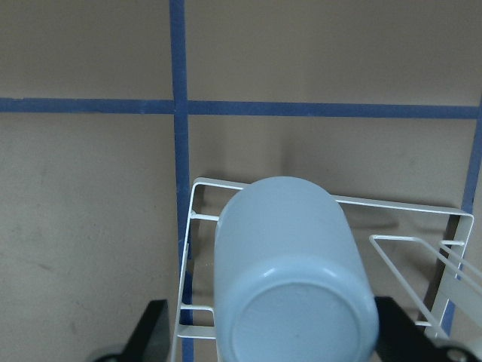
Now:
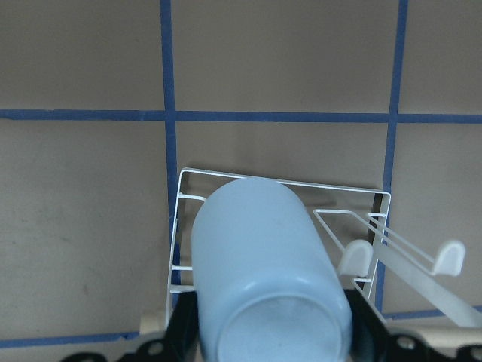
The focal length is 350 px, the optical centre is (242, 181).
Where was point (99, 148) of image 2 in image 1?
[86, 150]
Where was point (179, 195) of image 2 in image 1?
[191, 215]
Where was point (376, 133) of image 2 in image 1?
[459, 133]
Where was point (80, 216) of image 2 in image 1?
[64, 239]
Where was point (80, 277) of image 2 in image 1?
[65, 314]
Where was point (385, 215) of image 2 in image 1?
[463, 243]
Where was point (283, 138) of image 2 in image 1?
[333, 139]
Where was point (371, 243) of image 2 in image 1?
[439, 275]
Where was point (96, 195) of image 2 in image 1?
[84, 212]
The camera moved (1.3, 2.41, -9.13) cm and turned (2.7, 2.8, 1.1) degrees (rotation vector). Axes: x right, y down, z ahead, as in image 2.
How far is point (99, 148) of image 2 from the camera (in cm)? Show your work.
Match in image 1: (86, 150)
Lens distortion: small
Without the rotation = (86, 150) rotated by (-2.7, -2.8, -1.1) degrees = (65, 169)
Parallax in x = 65 - 99 = -34 px
Pixels from centre = 65 - 242 = -177 px
Depth = (focal length * move right - pixels from centre * move ahead) / parallax = (350 * 1.3 - (-177) * (-9.13)) / (-34) = (455 - 1616.01) / (-34) = -1161.01 / (-34) = 34.1 cm
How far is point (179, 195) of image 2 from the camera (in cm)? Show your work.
Match in image 1: (191, 215)
Lens distortion: small
Without the rotation = (191, 215) rotated by (-2.7, -2.8, -1.1) degrees = (174, 233)
Parallax in y = 233 - 195 = 38 px
Pixels from centre = 233 - 181 = 52 px
Depth = (focal length * move down - pixels from centre * move ahead) / parallax = (350 * 2.41 - 52 * (-9.13)) / 38 = (843.5 - (-474.76)) / 38 = 1318.26 / 38 = 34.7 cm
